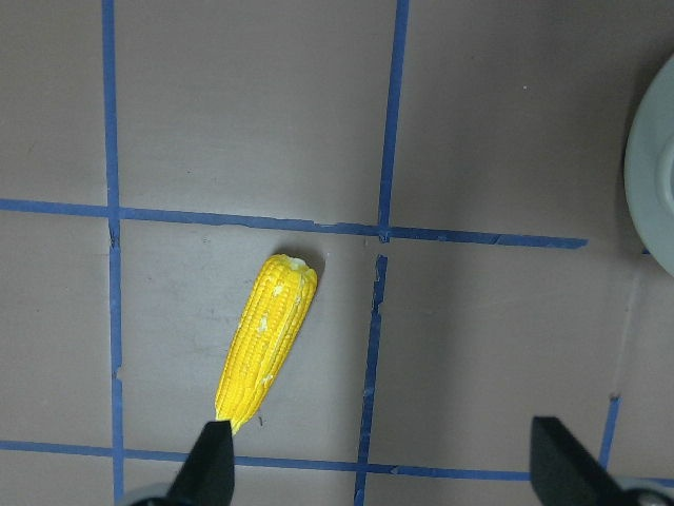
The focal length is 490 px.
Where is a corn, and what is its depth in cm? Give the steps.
Position in the image: (284, 289)
Edges: (236, 333), (286, 354)
Apparent span = √((286 − 236)² + (354 − 333)²) = 54 px
True span ≈ 4.6 cm
Depth = focal length × true span ÷ apparent span = 490 × 4.6 ÷ 54 = 41.7 cm
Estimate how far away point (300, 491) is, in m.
0.490
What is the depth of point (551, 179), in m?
0.428
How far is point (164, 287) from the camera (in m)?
0.446
